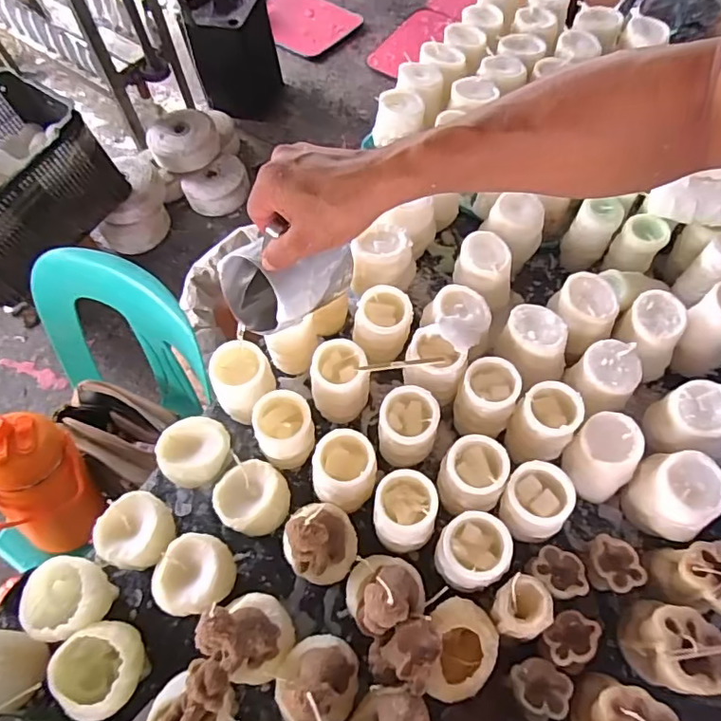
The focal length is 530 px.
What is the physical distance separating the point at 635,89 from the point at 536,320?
0.900 ft

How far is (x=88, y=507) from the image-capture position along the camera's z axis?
778mm

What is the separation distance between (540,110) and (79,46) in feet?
5.58

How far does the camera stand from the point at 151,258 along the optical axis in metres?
1.59

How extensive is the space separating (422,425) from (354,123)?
1.56m

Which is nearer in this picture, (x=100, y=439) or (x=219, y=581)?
(x=219, y=581)

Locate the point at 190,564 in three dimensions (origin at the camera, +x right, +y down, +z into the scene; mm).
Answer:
(-164, 197, 518)

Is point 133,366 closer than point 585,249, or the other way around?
point 585,249

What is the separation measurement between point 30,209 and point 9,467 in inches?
32.94

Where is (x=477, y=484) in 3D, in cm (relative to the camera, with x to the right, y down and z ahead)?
(11.3, 11.9, 51.1)

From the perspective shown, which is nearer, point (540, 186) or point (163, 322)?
point (540, 186)

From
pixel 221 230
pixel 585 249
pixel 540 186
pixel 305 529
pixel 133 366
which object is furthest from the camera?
pixel 221 230

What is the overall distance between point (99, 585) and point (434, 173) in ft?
1.60

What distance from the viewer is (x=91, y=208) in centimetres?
140.8

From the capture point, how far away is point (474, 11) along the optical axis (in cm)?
82.3

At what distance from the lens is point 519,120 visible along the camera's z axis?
372mm

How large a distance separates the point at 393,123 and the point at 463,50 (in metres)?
0.17

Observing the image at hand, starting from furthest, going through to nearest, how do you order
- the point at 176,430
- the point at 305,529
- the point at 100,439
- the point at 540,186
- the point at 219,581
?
1. the point at 100,439
2. the point at 176,430
3. the point at 219,581
4. the point at 305,529
5. the point at 540,186

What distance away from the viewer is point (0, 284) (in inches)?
51.43

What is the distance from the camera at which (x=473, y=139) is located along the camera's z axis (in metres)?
0.38

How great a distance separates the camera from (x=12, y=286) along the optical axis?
132.8 centimetres

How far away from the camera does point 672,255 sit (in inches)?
26.86

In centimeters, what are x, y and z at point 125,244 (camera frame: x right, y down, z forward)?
(-70.3, -35.0, 159.5)
